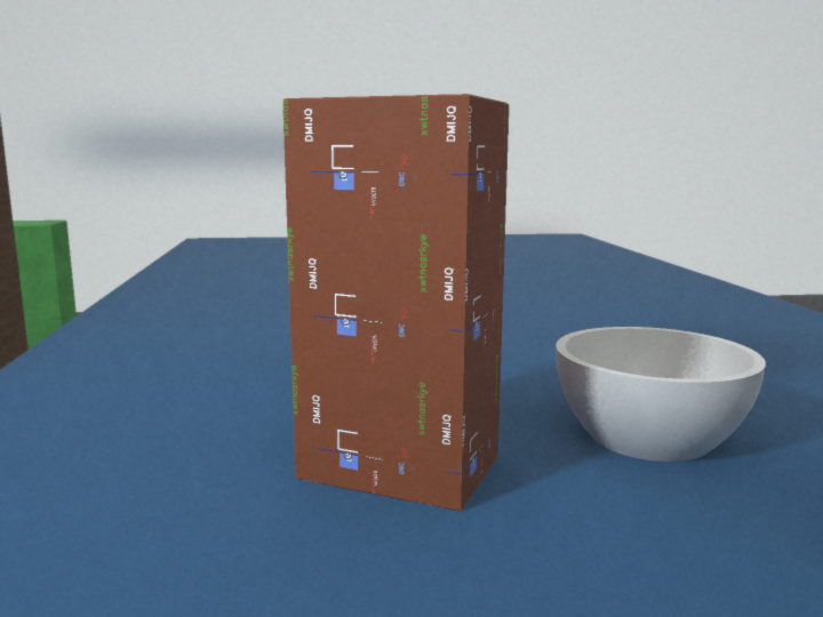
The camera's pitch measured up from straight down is 77°.
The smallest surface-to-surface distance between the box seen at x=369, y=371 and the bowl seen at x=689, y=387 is 1.4 inches.
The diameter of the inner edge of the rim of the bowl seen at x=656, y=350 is 3.5 inches.
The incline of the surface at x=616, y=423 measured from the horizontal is 65°.
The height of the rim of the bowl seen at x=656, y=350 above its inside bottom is 1.6 inches.
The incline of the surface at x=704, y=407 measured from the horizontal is 80°.
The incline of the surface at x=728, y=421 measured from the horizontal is 69°.
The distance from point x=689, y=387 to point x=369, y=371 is 5.4 inches.
